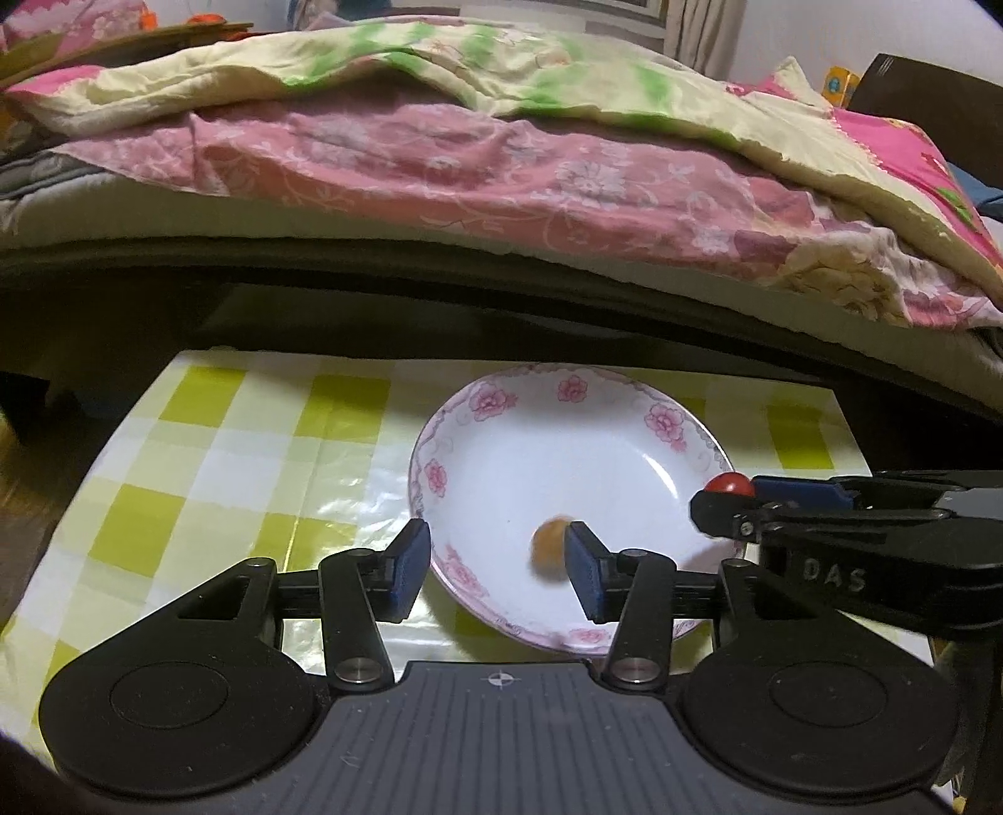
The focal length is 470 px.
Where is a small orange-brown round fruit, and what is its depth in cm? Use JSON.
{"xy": [549, 552], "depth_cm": 22.4}
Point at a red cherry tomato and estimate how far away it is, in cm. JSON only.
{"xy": [731, 484], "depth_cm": 18.1}
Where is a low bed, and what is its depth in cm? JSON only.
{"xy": [502, 176], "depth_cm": 24.9}
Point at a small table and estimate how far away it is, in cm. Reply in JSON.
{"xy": [220, 452], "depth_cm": 25.6}
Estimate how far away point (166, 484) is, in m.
0.232
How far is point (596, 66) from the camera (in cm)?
29.1
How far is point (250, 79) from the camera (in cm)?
23.4
